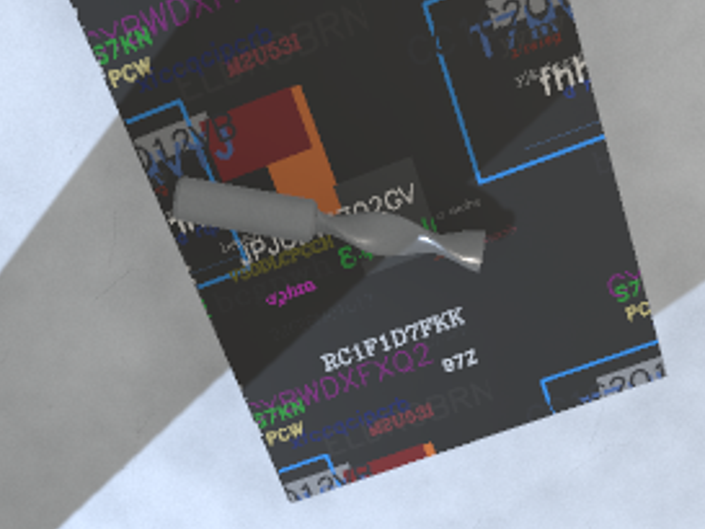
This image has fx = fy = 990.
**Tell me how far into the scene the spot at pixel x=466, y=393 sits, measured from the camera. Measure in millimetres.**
around 296 millimetres

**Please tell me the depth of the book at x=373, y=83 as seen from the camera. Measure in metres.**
around 0.272 metres

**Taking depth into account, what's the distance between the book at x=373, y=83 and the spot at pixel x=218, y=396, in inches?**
around 4.7 inches

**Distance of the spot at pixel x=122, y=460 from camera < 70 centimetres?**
yes

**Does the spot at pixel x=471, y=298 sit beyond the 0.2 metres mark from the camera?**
yes

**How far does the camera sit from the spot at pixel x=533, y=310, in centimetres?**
around 29.1 centimetres

